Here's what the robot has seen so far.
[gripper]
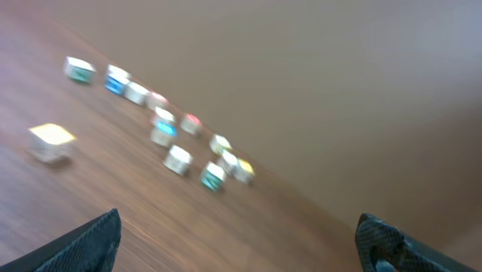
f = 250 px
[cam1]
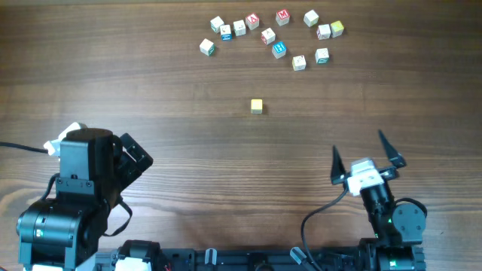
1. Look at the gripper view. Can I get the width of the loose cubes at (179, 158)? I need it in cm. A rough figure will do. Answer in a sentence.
To grasp the loose cubes at (179, 158), the gripper must open about 4 cm.
